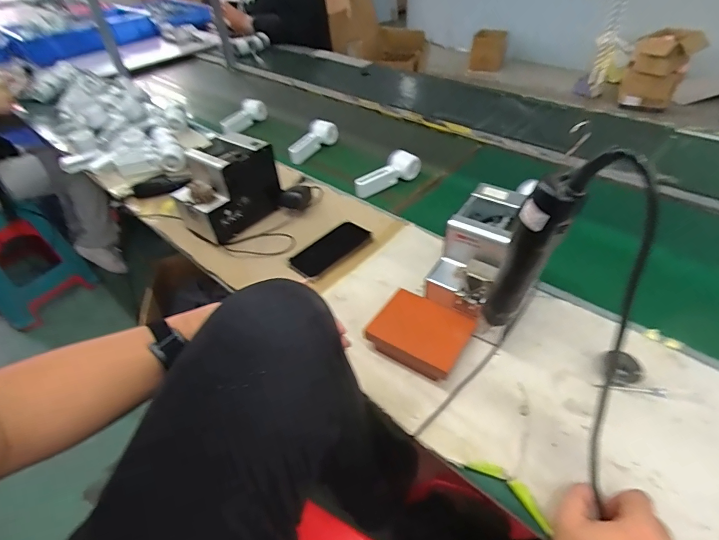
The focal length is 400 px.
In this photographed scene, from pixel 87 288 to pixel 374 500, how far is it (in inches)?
84.67

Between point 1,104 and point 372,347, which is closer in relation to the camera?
point 372,347

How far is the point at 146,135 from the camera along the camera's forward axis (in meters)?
1.232

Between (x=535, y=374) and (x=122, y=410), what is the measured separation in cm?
50.6

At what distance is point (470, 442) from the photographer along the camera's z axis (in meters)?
0.476

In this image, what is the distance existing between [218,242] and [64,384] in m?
0.466

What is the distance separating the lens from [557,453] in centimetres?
46.2

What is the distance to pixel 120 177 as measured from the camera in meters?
1.137

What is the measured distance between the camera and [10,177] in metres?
2.019

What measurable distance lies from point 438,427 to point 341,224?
1.509ft

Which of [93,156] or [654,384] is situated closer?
[654,384]

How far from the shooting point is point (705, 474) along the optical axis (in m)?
0.444

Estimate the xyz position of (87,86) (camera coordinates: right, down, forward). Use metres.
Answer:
(-1.125, -0.758, 1.638)

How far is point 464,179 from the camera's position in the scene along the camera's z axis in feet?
3.061

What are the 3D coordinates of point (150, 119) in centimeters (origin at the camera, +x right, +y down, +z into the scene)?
(-69.9, -50.3, 132.5)

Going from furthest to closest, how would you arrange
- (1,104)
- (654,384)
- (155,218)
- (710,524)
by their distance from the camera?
1. (1,104)
2. (155,218)
3. (654,384)
4. (710,524)

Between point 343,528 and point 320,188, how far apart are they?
2.244ft

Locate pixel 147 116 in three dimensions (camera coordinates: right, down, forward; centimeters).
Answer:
(-72.0, -52.1, 134.9)

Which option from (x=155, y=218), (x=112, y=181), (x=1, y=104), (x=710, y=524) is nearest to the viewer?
(x=710, y=524)

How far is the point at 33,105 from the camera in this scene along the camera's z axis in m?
1.895

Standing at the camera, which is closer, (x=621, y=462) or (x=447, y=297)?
(x=621, y=462)

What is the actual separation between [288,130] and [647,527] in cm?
137.2

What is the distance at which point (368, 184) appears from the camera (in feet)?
2.987
